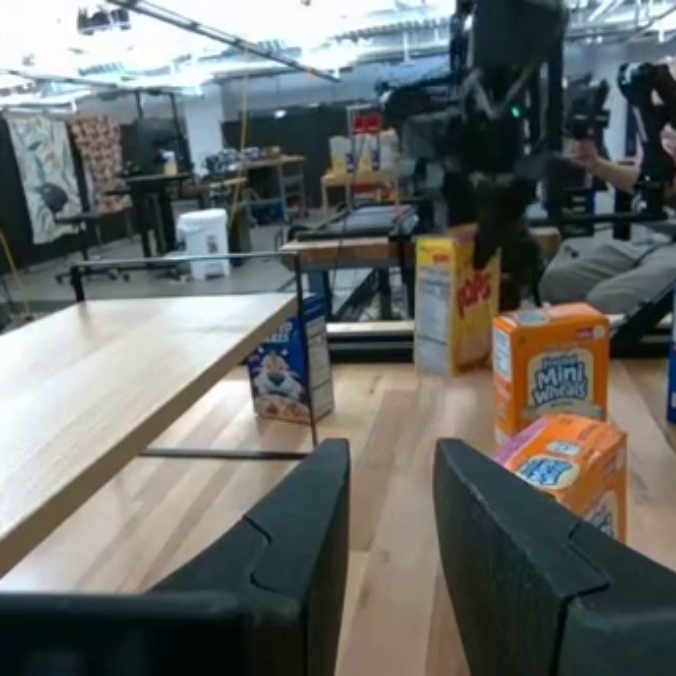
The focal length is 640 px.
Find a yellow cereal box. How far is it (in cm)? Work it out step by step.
Location: (456, 287)
Opposite edges: (455, 374), (459, 229)
Apparent span = sqrt((459 - 455)**2 + (374 - 229)**2) = 145 px
Real span ~ 13.0 cm
Distance from the camera = focal length * real span / apparent span = 640 * 13.0 / 145 = 57.4 cm
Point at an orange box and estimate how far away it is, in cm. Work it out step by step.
Location: (553, 340)
Opposite edges: (496, 375), (608, 372)
Apparent span = sqrt((608 - 496)**2 + (375 - 372)**2) = 112 px
Real span ~ 8.1 cm
Distance from the camera = focal length * real span / apparent span = 640 * 8.1 / 112 = 46.3 cm
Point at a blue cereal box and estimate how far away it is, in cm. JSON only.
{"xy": [289, 386], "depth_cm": 61.4}
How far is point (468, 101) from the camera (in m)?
0.525
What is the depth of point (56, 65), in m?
4.132
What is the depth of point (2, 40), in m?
4.005
